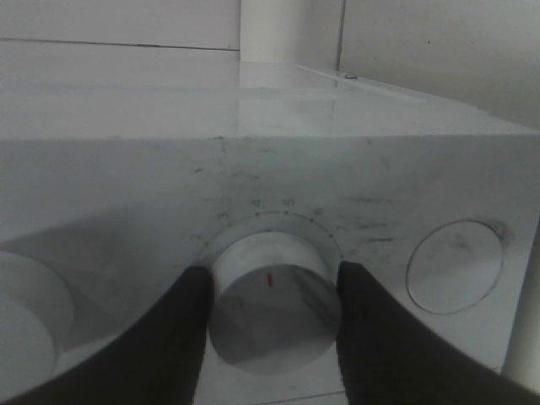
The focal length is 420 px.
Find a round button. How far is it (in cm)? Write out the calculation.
Position in the image: (456, 265)
Endpoints: (415, 303), (494, 232)
Size in the image = √((494 - 415)² + (303 - 232)²) = 106 px
Actual size ≈ 3.5 cm
Distance = focal length · actual size / size in the image = 420 · 3.5 / 106 = 13.9 cm
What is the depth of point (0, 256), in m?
0.11
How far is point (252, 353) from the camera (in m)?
0.11
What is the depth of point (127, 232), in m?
0.11
